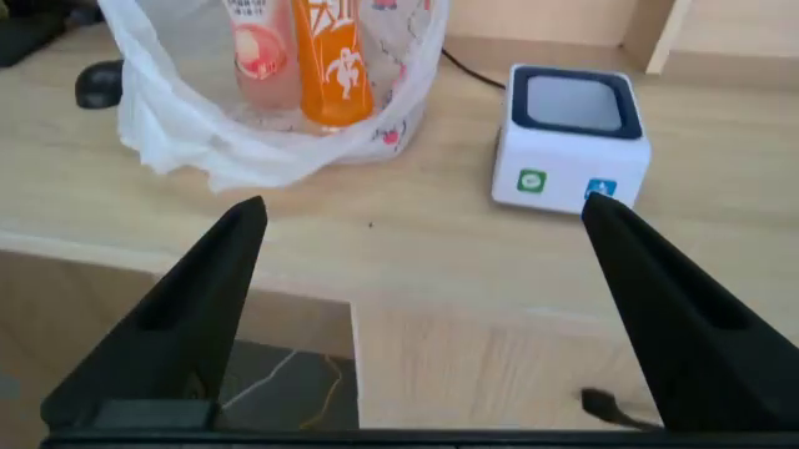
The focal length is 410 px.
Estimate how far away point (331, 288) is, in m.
0.264
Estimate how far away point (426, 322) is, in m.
0.279
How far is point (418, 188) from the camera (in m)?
0.331
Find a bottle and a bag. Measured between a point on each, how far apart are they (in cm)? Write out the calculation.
Bottle: at (337, 89), depth ≈ 34.8 cm
Bag: at (190, 125), depth ≈ 31.1 cm
Difference in the image plane ≈ 11.4 cm
Depth difference = 34.8 - 31.1 = 3.7 cm
Total distance = sqrt(difference in the image plane^2 + depth difference^2) = sqrt(11.4^2 + 3.7^2) = 12.0 cm
